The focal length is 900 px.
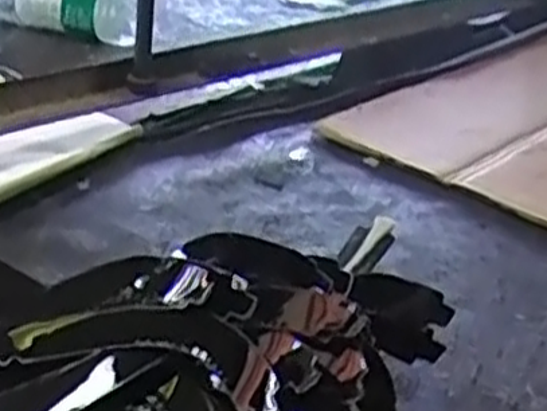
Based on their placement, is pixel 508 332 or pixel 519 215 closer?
pixel 508 332

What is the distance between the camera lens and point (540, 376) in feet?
1.608

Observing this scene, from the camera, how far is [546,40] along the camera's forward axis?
0.995m

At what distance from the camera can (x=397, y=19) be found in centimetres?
94.7

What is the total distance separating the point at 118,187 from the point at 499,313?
0.294 metres

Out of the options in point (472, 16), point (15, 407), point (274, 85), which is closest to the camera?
point (15, 407)

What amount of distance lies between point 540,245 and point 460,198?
0.242ft

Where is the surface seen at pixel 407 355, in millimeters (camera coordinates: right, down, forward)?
(59, 66, 394)

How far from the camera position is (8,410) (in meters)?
0.359

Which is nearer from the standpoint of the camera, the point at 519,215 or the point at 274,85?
the point at 519,215

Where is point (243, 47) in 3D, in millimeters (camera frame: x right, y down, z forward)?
(-27, -143, 809)

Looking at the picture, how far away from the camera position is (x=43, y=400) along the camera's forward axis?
361mm

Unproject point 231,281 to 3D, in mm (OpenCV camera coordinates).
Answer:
(-17, 31, 370)

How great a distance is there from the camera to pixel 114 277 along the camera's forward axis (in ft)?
1.272

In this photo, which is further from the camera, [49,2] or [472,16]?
[472,16]

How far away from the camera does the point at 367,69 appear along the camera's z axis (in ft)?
3.090

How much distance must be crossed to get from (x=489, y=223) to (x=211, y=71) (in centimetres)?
27.5

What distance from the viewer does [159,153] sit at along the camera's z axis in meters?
0.718

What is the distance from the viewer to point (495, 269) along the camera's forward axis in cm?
58.6

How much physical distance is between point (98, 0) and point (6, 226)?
0.423m

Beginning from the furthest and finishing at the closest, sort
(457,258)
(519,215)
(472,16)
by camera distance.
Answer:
(472,16) → (519,215) → (457,258)

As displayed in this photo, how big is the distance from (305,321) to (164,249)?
247mm

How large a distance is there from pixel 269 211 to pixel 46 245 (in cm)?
15.4
